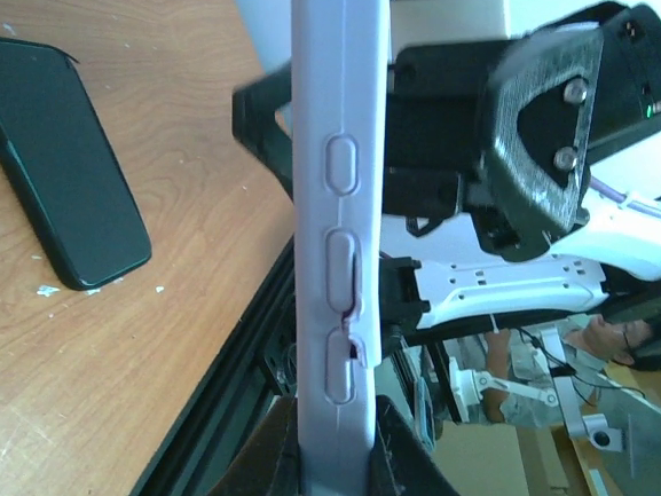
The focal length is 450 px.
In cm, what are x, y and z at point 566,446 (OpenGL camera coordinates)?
(182.9, -153.5, -341.8)

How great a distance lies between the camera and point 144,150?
364mm

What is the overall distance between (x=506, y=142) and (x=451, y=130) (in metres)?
0.076

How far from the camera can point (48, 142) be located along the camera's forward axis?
0.863 ft

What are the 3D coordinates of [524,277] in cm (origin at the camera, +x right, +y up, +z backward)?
(19.6, -3.0, -45.3)

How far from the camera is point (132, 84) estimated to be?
14.62 inches

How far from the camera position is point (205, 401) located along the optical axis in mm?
350

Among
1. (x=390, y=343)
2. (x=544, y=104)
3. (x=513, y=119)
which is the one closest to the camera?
(x=513, y=119)

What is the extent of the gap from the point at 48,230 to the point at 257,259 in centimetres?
25.9

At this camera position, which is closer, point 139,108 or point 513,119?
point 513,119

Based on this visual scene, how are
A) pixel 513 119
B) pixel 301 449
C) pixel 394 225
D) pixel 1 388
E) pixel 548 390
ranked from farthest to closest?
pixel 548 390 → pixel 394 225 → pixel 1 388 → pixel 513 119 → pixel 301 449

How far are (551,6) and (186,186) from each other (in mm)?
551

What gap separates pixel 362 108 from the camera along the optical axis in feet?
0.187

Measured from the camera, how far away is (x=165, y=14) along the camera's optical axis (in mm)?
452

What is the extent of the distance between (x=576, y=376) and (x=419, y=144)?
0.773m

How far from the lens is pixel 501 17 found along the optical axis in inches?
6.94

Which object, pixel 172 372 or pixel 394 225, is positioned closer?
pixel 172 372

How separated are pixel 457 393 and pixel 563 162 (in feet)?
4.631

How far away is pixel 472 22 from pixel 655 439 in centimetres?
68.5

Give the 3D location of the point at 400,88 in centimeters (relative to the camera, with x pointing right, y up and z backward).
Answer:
(2.8, 6.3, -17.9)

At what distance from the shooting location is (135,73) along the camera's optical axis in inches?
14.97

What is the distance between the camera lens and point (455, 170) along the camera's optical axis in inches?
7.12

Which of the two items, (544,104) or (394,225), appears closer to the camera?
(544,104)
